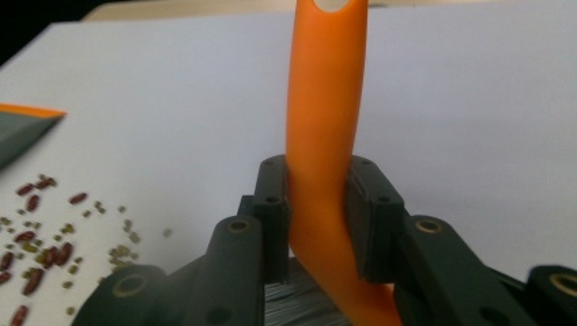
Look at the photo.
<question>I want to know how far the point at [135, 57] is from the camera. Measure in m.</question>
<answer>0.369</answer>
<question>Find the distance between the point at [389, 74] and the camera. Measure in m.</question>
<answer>0.239</answer>
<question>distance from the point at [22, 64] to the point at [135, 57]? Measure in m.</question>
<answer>0.234</answer>
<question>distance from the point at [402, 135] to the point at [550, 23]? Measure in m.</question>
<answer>0.152</answer>
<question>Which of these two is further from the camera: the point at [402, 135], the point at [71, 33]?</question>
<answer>point at [71, 33]</answer>
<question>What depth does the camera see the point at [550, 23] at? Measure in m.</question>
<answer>0.225</answer>
